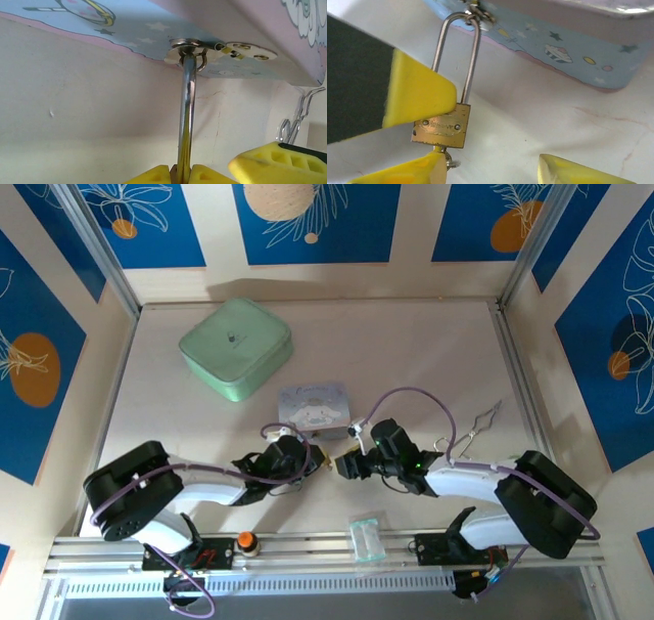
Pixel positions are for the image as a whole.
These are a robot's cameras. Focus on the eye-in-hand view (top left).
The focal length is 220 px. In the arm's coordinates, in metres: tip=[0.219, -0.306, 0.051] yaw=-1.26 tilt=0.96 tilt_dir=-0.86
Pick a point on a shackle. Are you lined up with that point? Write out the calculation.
Shackle: at (187, 107)
Going straight down, the gripper lands at: (125, 158)
Offset right in the image ≈ -0.015 m (as if seen from straight overhead; perspective puts the point's pixel right of the landing spot)
Offset up in the image ≈ 0.034 m
Image right, in the arm's axes = (cos(yaw), sin(yaw)) = (cos(-1.26), sin(-1.26)) = (0.306, -0.952)
Image up, in the arm's axes = (-sin(yaw), cos(yaw)) = (0.952, 0.306)
Move = offset right × image right + offset up × image up = -0.015 × (0.306, -0.952) + 0.034 × (0.952, 0.306) = (0.028, 0.025) m
Target = tip + move = (0.219, -0.306) + (0.028, 0.025) = (0.247, -0.281) m
Length of the move = √(0.028² + 0.025²) = 0.038 m
Lined up (within 0.02 m)? 0.038 ≥ 0.02, so no
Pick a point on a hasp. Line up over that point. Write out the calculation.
Hasp: at (191, 46)
Going straight down, the gripper lands at: (125, 158)
Offset right in the image ≈ -0.013 m (as if seen from straight overhead; perspective puts the point's pixel right of the landing spot)
Offset up in the image ≈ 0.052 m
Image right, in the arm's axes = (cos(yaw), sin(yaw)) = (cos(-1.26), sin(-1.26)) = (0.306, -0.952)
Image up, in the arm's axes = (-sin(yaw), cos(yaw)) = (0.952, 0.306)
Move = offset right × image right + offset up × image up = -0.013 × (0.306, -0.952) + 0.052 × (0.952, 0.306) = (0.046, 0.028) m
Target = tip + move = (0.219, -0.306) + (0.046, 0.028) = (0.265, -0.278) m
Length of the move = √(0.046² + 0.028²) = 0.054 m
Lined up already (within 0.02 m)? 0.054 ≥ 0.02, so no
